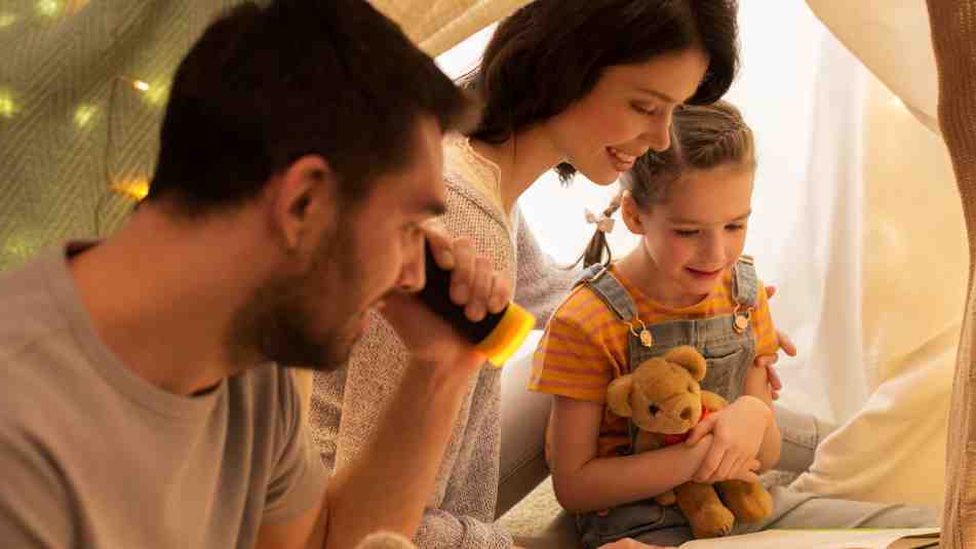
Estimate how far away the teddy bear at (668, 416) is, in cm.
177.0
